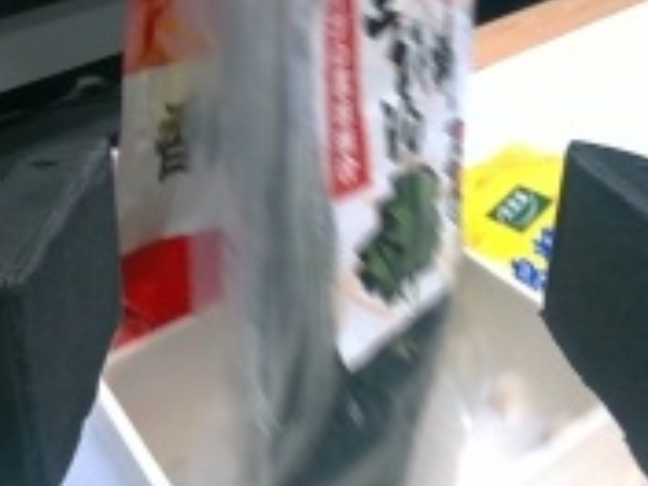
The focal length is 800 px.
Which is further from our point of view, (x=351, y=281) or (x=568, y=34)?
(x=568, y=34)

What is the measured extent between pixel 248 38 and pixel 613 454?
6.82 inches

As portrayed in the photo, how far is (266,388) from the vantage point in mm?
170

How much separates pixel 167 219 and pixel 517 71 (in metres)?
0.368

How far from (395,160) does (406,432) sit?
0.069 m

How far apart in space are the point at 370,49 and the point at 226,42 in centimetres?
3.3

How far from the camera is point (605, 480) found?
0.246 metres

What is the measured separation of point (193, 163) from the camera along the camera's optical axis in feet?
0.858

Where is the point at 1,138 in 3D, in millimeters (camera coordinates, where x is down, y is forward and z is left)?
(-258, 1925, 793)

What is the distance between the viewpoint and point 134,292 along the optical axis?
0.249 metres

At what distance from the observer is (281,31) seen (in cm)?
14.3

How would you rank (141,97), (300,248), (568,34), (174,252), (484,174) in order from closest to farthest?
(300,248), (141,97), (174,252), (484,174), (568,34)

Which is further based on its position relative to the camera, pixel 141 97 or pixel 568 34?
pixel 568 34

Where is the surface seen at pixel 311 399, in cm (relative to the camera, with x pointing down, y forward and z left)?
(3.4, 17.5, 0.3)

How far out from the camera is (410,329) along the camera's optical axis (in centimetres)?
19.0

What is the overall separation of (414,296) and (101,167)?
0.104 metres

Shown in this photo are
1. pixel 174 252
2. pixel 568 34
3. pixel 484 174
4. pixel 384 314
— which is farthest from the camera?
pixel 568 34

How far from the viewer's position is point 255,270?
16.0cm

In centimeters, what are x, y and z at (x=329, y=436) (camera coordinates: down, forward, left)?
(4.4, 18.3, -0.1)

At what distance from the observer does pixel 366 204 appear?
172 millimetres

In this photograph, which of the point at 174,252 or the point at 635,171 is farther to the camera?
the point at 174,252

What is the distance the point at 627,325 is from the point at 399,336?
95mm

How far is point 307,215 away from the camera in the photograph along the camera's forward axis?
15.9 cm
